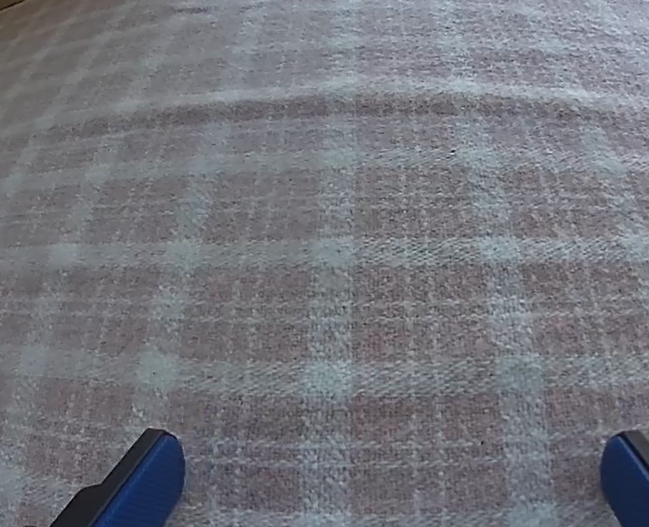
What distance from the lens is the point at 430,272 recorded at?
0.439 ft

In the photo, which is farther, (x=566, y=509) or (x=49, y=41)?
(x=49, y=41)

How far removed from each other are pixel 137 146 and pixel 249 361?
10.4 centimetres

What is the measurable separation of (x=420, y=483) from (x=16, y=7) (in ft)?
1.485

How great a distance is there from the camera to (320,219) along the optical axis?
5.85 inches

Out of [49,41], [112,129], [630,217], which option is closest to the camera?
[630,217]

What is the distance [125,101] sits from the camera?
20.1 centimetres

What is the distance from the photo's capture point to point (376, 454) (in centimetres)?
10.8

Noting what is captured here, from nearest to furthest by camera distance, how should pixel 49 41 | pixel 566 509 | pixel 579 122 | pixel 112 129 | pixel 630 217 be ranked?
pixel 566 509 → pixel 630 217 → pixel 579 122 → pixel 112 129 → pixel 49 41

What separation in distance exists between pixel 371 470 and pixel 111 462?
0.066 metres

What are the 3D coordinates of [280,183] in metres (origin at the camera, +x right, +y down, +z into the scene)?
(-0.014, -0.025, 0.159)

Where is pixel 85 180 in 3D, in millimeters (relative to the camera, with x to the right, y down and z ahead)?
(-92, -32, 175)

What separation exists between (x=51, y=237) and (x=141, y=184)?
38 mm

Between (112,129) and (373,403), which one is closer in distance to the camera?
(373,403)

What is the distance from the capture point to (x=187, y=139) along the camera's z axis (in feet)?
0.585

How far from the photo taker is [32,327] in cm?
14.0

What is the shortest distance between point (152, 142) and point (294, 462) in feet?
0.427

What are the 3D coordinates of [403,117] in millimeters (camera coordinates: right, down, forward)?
(27, -52, 171)

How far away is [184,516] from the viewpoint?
0.342ft

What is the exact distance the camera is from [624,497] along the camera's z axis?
3.24 inches

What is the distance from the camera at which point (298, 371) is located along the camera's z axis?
12.2 cm

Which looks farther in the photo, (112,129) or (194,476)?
(112,129)

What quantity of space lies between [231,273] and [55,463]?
7.4 centimetres
